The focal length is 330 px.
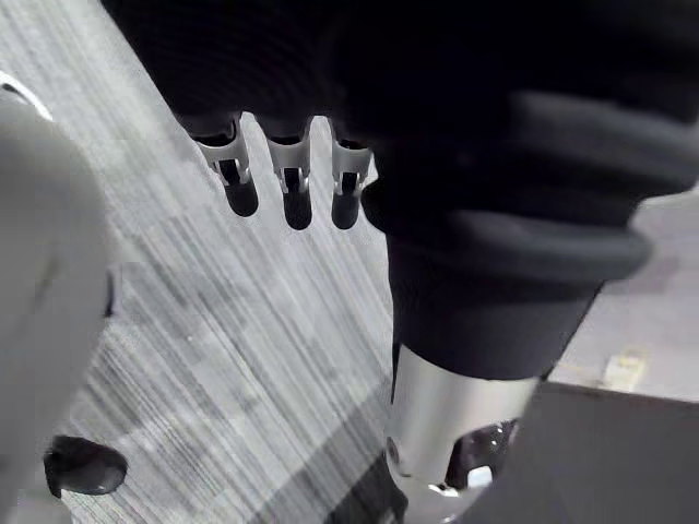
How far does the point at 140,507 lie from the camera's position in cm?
53.3

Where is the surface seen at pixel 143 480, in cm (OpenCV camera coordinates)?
(-35.3, 34.0, 53.7)

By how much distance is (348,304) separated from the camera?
2.581ft

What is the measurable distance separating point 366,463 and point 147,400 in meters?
0.515

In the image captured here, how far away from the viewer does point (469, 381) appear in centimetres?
7.1

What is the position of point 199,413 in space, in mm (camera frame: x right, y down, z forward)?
(-287, 251, 590)

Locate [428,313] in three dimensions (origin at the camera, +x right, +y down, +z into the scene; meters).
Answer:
(0.014, 0.009, 0.069)

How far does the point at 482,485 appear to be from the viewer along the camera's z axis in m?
0.093

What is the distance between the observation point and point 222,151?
13.6 cm

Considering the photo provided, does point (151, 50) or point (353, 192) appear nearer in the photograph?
point (151, 50)

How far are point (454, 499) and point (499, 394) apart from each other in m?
0.042

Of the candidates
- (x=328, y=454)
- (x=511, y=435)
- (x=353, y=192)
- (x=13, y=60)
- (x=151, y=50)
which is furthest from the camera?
(x=328, y=454)

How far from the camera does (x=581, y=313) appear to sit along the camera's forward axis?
0.207 feet

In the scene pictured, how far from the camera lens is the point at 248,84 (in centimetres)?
6.5

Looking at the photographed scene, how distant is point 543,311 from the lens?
0.059m

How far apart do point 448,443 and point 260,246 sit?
0.633 m

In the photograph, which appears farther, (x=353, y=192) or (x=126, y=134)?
(x=126, y=134)

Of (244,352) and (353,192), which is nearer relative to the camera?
(353,192)

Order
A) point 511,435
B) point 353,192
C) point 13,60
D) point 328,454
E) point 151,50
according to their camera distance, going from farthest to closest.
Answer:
point 328,454, point 13,60, point 353,192, point 511,435, point 151,50

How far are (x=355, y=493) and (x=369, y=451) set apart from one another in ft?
0.316

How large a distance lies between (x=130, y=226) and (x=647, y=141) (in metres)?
0.644

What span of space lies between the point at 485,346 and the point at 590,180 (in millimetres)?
34

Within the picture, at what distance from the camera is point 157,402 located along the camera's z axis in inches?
21.80
